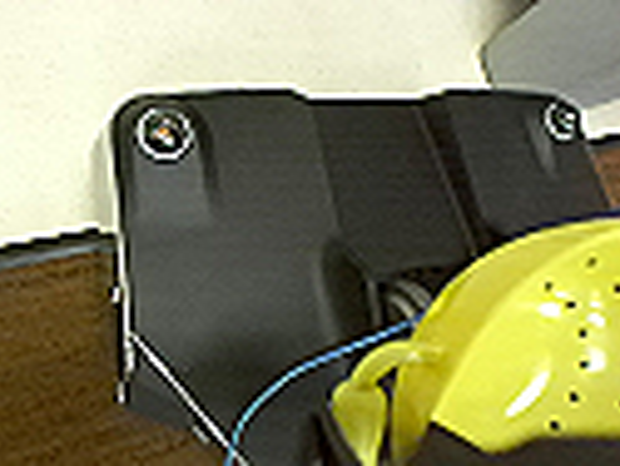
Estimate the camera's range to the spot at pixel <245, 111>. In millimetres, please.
It's roughly 494 millimetres from the lens.
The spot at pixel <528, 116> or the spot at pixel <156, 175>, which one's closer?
The spot at pixel <156, 175> is nearer the lens.
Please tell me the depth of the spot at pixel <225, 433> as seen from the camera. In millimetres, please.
Its depth is about 392 millimetres.
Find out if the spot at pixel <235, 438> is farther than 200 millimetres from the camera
Yep.
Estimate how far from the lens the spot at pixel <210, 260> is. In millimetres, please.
Depth: 437 millimetres.
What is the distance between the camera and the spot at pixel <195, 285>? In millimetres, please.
Looks like 426 millimetres.
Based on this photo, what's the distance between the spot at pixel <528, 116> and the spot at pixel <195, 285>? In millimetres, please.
My estimate is 510 millimetres.
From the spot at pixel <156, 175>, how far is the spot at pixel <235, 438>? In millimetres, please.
Somewhere around 259 millimetres.
